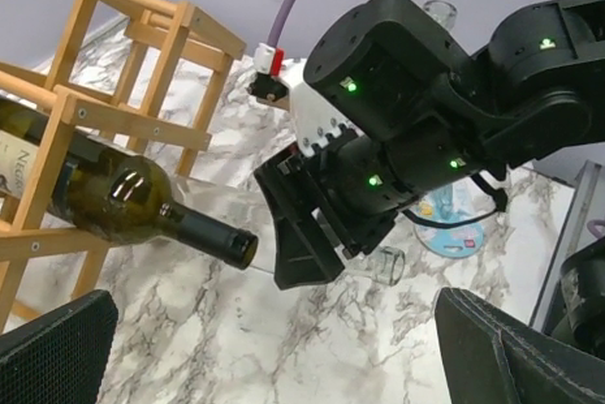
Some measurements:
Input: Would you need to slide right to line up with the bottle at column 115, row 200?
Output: No
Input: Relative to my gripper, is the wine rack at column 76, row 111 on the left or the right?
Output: left
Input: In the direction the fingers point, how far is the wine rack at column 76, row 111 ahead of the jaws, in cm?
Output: 23.7
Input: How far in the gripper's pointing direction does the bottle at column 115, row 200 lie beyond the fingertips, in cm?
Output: 21.3
